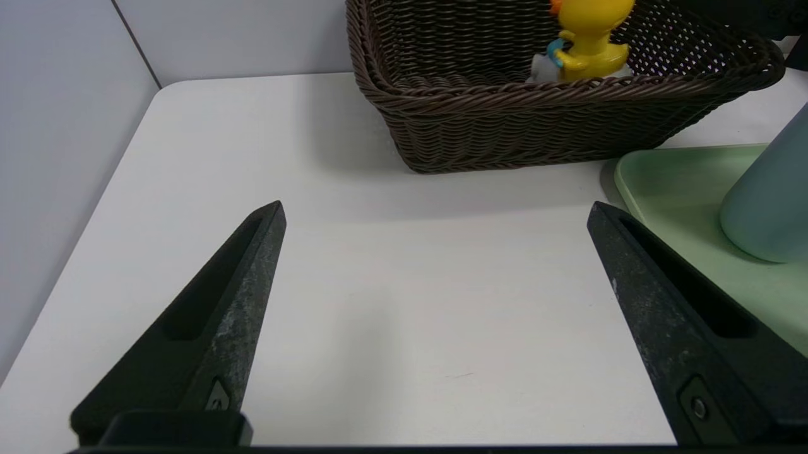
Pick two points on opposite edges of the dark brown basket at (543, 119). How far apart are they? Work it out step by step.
Actual span ~ 26.2 cm
Edges: (358, 86), (768, 86)
Span in the image = 768 - 358 = 410 px
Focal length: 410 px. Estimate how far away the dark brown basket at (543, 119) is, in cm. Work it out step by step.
Depth = focal length * actual span / span in the image = 410 * 26.2 / 410 = 26.2 cm
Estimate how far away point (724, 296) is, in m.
0.082
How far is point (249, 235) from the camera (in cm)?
10.2
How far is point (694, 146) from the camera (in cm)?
35.6
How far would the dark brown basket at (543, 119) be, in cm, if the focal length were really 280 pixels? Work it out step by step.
Depth = focal length * actual span / span in the image = 280 * 26.2 / 410 = 17.9 cm
